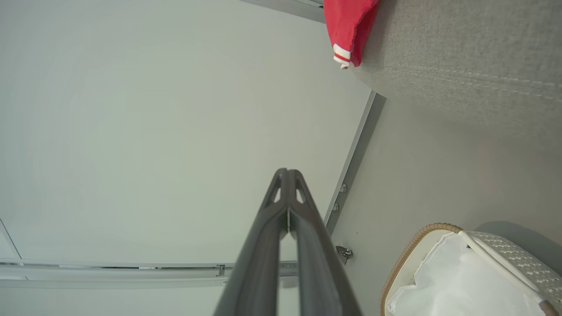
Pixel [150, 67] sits 57 cm from the camera.
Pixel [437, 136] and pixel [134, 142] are 88 cm apart.
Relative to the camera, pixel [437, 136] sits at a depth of 57 cm.
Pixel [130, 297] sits 81 cm from the camera.
